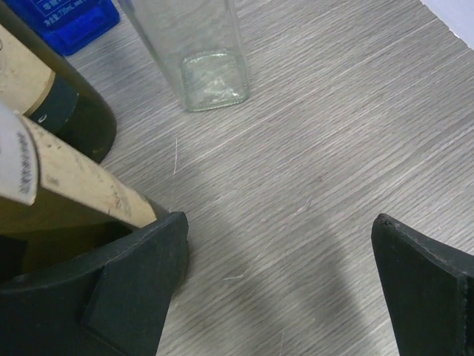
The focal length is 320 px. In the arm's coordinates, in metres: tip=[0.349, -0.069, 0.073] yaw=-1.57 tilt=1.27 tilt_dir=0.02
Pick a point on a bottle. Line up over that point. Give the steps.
Bottle: at (21, 70)
Where the gripper would land: (283, 245)
Gap right in the image ≈ -0.122 m
Gap up in the image ≈ 0.069 m
Image right, in the arm's axes = (cos(yaw), sin(yaw)) = (cos(-1.57), sin(-1.57)) = (0.001, -1.000)
Image up, in the arm's axes = (-sin(yaw), cos(yaw)) = (1.000, 0.001)
Move = gap right · image right + gap up · image up = -0.122 · (0.001, -1.000) + 0.069 · (1.000, 0.001) = (0.069, 0.122) m
New position = tip + move = (0.349, -0.069) + (0.069, 0.122) = (0.418, 0.053) m
Length of the move = √(0.069² + 0.122²) = 0.140 m
Lined up before the move (within 0.02 m)? 0.140 ≥ 0.02, so no
